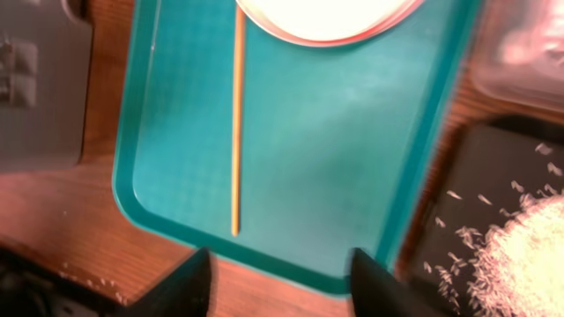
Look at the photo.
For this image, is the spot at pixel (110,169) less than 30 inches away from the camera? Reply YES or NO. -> YES
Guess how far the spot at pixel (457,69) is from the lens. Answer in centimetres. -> 22.4 centimetres
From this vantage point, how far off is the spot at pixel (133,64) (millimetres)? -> 294 millimetres
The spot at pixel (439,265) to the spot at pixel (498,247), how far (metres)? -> 0.050 metres
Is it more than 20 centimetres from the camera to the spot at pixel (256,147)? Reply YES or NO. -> YES
